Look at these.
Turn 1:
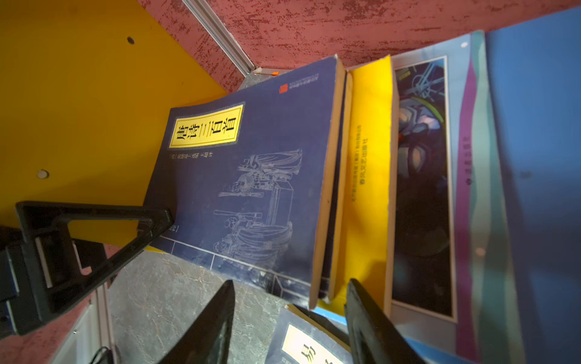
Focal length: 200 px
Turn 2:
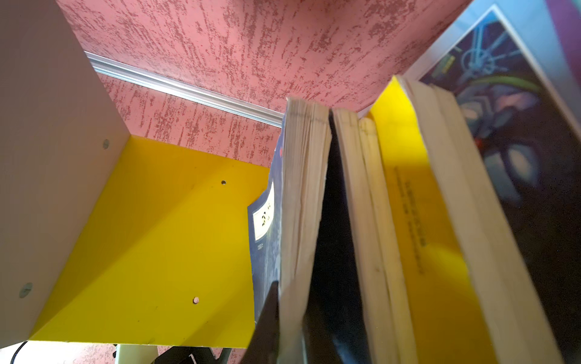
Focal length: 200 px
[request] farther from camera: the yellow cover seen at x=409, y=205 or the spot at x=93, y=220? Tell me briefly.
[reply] The more distant is the spot at x=93, y=220.
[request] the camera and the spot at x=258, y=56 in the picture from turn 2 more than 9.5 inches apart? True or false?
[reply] True
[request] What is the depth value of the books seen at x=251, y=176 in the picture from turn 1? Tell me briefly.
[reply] Somewhere near 5.3 inches.
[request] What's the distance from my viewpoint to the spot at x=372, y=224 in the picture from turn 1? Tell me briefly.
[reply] That's 4.1 inches.
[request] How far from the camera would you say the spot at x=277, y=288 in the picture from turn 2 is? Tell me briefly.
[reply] Maybe 3.3 inches.
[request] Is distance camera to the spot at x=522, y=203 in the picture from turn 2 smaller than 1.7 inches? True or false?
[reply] False
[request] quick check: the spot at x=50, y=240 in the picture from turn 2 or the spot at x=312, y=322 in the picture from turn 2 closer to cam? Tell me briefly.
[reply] The spot at x=312, y=322 in the picture from turn 2 is nearer the lens.
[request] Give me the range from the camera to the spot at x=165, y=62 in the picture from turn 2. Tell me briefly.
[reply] It's about 19.4 inches away.
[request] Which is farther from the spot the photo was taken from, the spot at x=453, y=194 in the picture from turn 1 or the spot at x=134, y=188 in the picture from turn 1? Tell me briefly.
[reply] Farther: the spot at x=134, y=188 in the picture from turn 1
